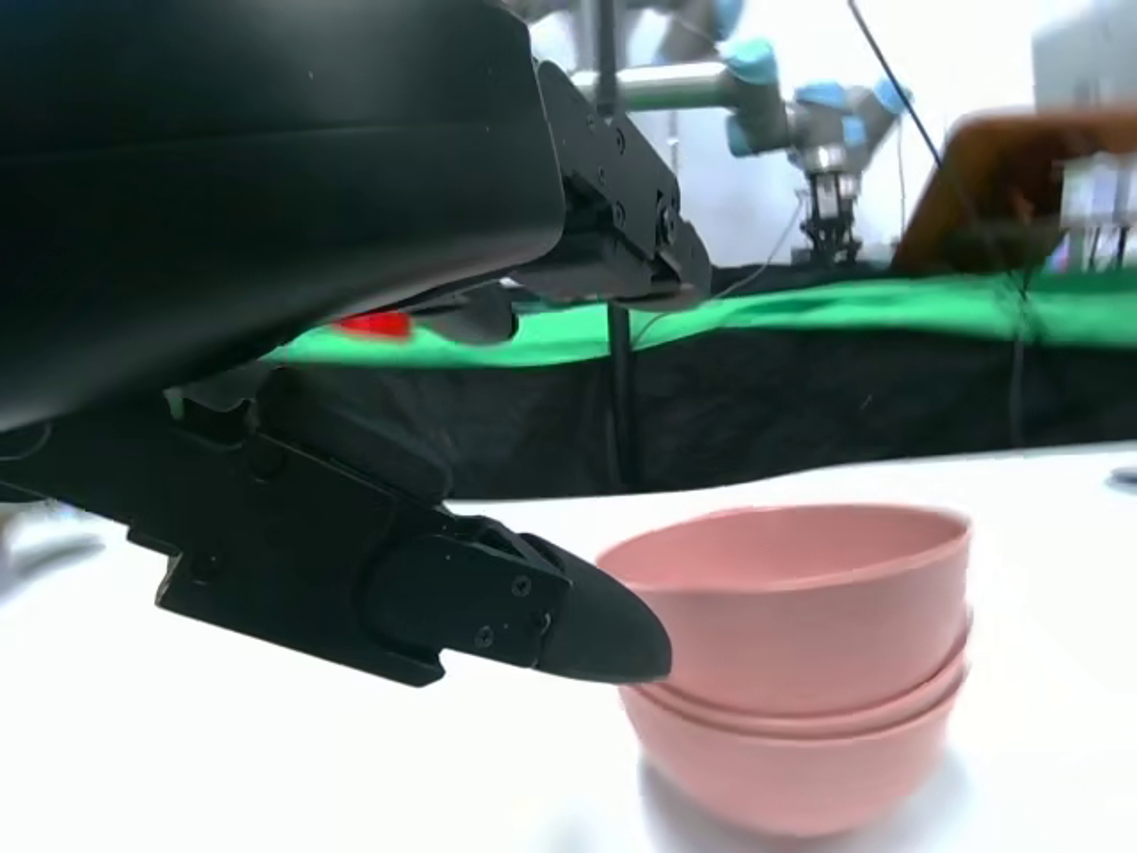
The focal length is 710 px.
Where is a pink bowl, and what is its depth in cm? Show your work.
Position in the image: (775, 786)
Endpoints: (656, 767), (940, 753)
Apparent span = √((940 − 656)² + (767 − 753)²) = 284 px
Real span ≈ 8.0 cm
Distance = focal length × real span ÷ apparent span = 710 × 8.0 ÷ 284 = 20.0 cm
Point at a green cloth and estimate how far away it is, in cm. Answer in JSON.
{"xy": [1088, 310], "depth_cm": 77.9}
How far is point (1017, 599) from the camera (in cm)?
35.8
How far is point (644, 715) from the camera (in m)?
0.208
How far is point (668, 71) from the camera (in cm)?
114.4
